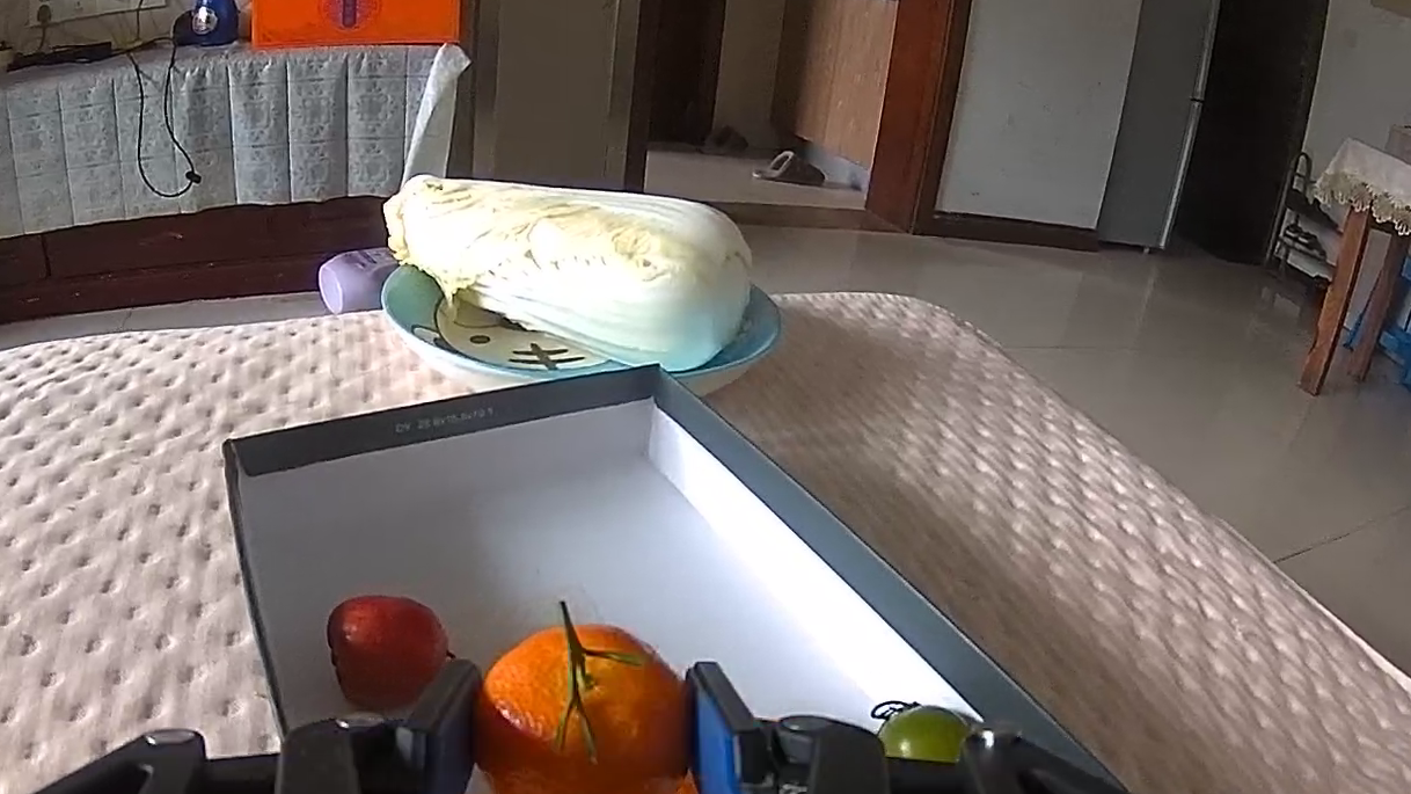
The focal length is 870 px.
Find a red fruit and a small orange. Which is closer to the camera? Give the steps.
Red fruit: at (389, 645), depth ≈ 22.8 cm
Small orange: at (583, 718), depth ≈ 13.0 cm
Compare the depths: 13.0 < 22.8
Closer: small orange
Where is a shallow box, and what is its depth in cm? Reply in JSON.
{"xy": [608, 499], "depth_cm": 33.9}
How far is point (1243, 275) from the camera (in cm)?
305.8
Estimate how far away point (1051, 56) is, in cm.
227.7
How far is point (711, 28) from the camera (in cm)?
313.8
